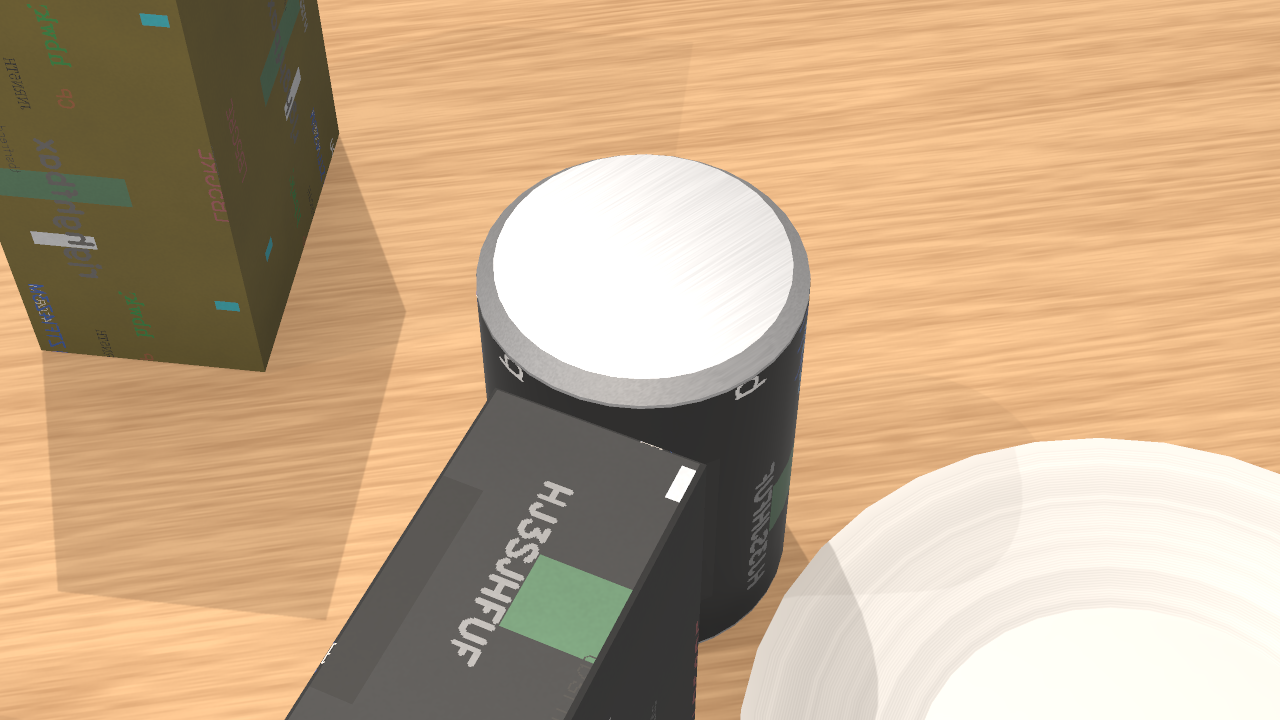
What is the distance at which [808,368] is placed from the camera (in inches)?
21.61

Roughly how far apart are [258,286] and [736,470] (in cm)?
16.4

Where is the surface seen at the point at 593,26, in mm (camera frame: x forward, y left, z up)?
(639, 15, 110)

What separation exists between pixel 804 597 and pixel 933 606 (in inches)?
1.37

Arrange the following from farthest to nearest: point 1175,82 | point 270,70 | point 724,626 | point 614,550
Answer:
1. point 1175,82
2. point 270,70
3. point 724,626
4. point 614,550

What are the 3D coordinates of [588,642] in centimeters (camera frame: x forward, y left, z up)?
(27.6, 0.7, -4.0)

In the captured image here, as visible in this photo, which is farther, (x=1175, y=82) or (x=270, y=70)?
(x=1175, y=82)

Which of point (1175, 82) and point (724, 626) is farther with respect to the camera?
point (1175, 82)

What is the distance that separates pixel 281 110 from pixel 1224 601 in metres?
0.28

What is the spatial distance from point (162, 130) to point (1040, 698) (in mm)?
257

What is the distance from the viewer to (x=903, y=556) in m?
0.49

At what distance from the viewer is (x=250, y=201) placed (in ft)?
1.69

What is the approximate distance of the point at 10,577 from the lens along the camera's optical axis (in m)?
0.51

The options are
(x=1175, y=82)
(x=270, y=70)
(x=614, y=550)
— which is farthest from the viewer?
(x=1175, y=82)

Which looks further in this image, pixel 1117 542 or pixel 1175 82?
pixel 1175 82

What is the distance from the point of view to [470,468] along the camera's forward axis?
11.63 inches

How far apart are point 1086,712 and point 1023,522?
52 mm

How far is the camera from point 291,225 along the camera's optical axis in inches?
22.05

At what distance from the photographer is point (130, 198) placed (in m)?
0.50

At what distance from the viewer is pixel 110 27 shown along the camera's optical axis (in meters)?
0.45

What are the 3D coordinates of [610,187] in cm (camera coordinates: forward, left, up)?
(44.1, 0.7, 3.9)

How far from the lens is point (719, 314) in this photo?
0.42 meters

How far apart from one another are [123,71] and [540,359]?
13.2 cm
